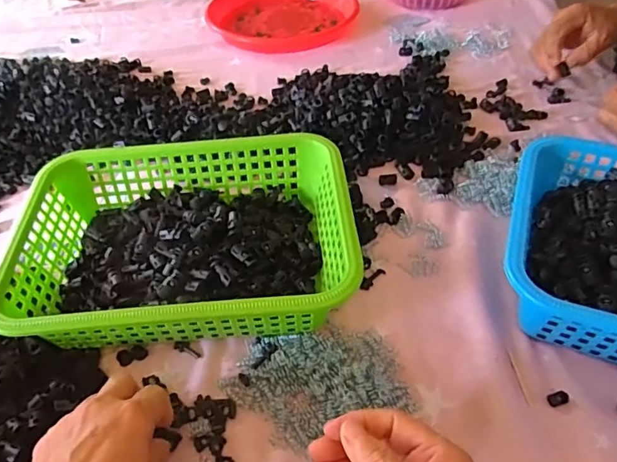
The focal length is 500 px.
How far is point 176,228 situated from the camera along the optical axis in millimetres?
463

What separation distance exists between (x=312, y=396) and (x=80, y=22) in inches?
32.53

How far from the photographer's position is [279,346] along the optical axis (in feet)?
1.351

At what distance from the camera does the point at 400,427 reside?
0.997ft

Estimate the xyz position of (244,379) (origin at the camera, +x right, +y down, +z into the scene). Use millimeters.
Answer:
(-54, 123, 403)

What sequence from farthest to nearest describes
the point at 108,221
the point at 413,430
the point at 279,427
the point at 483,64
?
the point at 483,64 → the point at 108,221 → the point at 279,427 → the point at 413,430

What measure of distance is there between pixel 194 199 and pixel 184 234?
50 millimetres

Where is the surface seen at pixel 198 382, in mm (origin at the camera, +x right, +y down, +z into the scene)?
(-92, 126, 404)

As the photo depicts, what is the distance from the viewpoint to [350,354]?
0.416 m

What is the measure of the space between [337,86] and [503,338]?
1.233 ft

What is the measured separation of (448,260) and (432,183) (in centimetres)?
11.3

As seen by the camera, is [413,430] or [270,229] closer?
[413,430]

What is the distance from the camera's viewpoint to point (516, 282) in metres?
0.388

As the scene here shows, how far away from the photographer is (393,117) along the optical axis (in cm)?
61.6

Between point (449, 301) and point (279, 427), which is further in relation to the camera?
point (449, 301)

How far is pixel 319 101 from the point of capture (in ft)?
2.081

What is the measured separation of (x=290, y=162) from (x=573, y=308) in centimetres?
28.9

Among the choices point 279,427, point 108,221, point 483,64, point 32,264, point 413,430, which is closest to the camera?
point 413,430

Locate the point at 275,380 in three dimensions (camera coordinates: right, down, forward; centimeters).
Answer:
(-2.7, 12.2, 39.8)

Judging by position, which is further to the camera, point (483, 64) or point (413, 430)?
point (483, 64)

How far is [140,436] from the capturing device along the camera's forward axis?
0.938ft

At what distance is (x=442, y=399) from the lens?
398 mm

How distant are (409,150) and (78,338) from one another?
0.420 metres
